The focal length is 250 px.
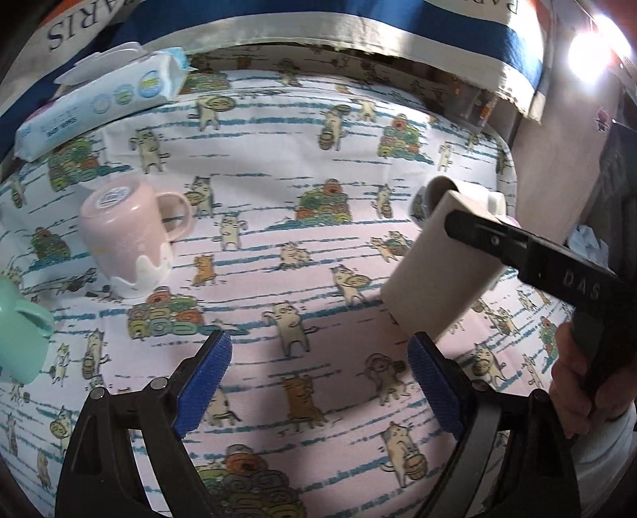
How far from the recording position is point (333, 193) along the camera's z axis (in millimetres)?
298

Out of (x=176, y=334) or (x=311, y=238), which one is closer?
(x=176, y=334)

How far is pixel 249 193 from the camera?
10.21 inches

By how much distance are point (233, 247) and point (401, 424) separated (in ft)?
0.755

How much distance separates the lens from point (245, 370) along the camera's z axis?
16.2 centimetres

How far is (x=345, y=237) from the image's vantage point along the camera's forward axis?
0.288 metres

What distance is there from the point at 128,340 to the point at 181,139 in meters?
0.189

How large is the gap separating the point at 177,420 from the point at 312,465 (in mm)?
112

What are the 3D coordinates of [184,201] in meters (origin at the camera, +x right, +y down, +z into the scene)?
(-0.136, -0.066, 0.220)

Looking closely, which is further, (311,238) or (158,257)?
(311,238)

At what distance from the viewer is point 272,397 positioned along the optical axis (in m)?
0.151

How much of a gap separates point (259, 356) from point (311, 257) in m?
0.119

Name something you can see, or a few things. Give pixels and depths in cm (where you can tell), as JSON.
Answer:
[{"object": "mint cup", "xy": [20, 319]}, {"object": "pink mug", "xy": [127, 239], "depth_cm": 15.2}]

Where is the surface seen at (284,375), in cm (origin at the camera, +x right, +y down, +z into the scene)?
(-2.4, 8.0, 16.5)

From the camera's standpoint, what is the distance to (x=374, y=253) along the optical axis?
0.902ft

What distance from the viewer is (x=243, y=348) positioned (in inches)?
6.86

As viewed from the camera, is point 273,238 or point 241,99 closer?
point 241,99

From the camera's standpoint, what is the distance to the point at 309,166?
0.859ft
